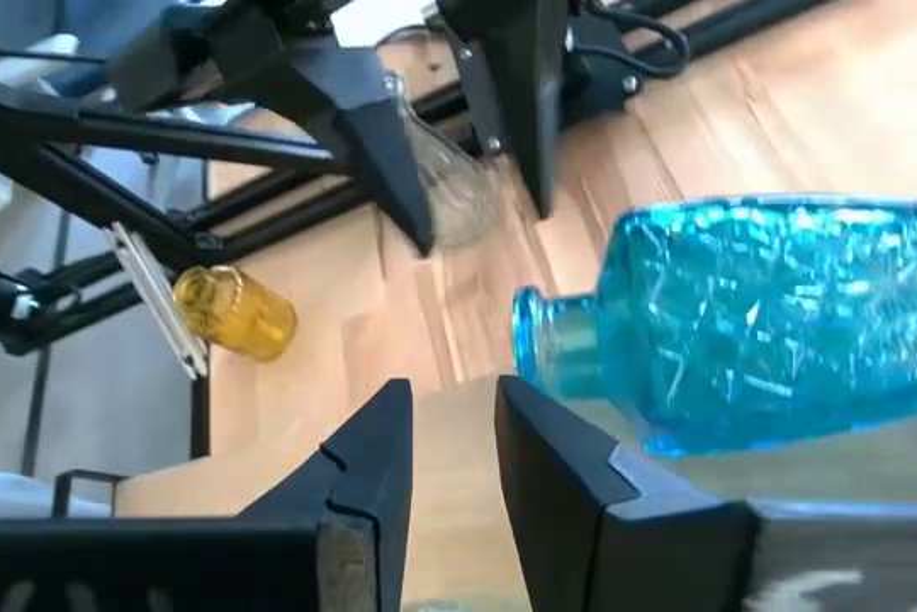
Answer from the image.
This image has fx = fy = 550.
Prompt: Leaving out the nearer of the blue vase at <748, 334> and the yellow vase at <241, 317> to the camera, is the yellow vase at <241, 317> the one left?
A: yes B: no
Response: A: yes

Prompt: In an upside-down mirrored copy of this picture, flipped only top to bottom, which half holds the yellow vase at <241, 317>: right or left?
A: left B: right
Response: A: left

Prompt: Would the camera flash's light be weaker by the time it reached the yellow vase at <241, 317> than at the blue vase at <748, 334>?
A: no B: yes
Response: B: yes

Prompt: Do you agree or disagree: the gripper isn't to the left of the yellow vase at <241, 317> in the wrist camera image.
A: disagree B: agree
Response: B: agree

Prompt: Swiping the blue vase at <748, 334> toward the gripper: left or right, from the camera's view?
A: right B: left
Response: B: left

